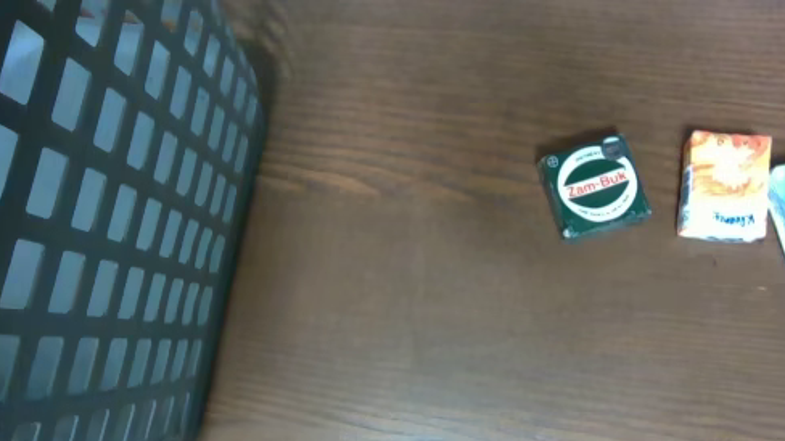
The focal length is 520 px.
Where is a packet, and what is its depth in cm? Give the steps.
Location: (723, 211)
Endpoints: (721, 240), (730, 135)
Apparent size = √((730 - 721)² + (240 - 135)²) = 105 px
Actual size ≈ 7.6 cm
Depth = focal length · actual size / apparent size = 520 · 7.6 / 105 = 37.6 cm
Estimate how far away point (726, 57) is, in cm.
40.3
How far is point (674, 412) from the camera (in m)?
0.373
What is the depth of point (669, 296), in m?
0.383
